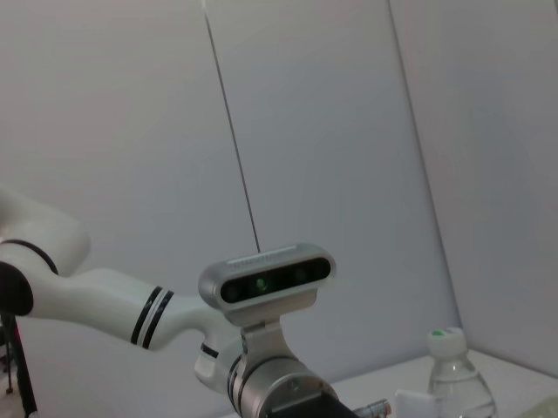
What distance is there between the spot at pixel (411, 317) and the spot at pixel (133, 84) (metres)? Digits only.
0.638
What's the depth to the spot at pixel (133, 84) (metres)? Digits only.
0.876
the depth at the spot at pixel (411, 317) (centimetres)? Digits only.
97.8
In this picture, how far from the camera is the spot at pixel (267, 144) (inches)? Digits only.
36.4
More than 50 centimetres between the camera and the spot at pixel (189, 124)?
Yes.
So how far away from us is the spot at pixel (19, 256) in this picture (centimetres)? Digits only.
47.2
